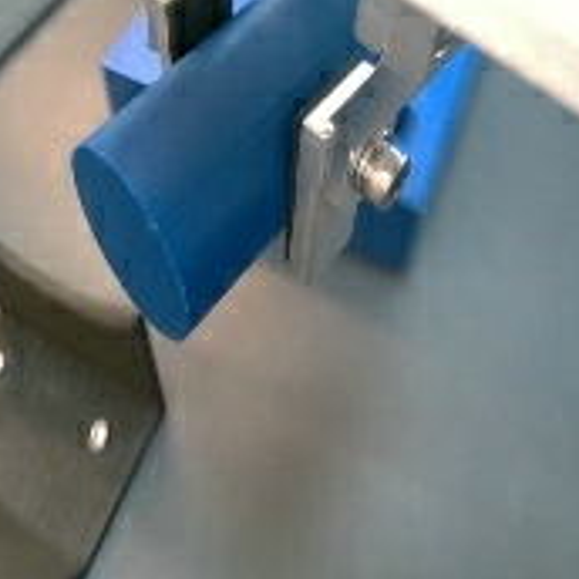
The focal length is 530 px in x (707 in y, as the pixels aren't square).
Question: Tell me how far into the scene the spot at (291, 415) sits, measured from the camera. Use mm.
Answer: 296 mm

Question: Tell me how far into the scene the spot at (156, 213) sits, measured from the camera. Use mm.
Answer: 100 mm

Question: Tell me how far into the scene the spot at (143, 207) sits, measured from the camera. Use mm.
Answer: 100 mm

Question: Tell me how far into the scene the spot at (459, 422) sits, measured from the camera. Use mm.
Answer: 299 mm

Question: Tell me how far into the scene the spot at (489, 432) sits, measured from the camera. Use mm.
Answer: 298 mm

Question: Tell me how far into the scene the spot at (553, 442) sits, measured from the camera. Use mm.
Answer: 297 mm

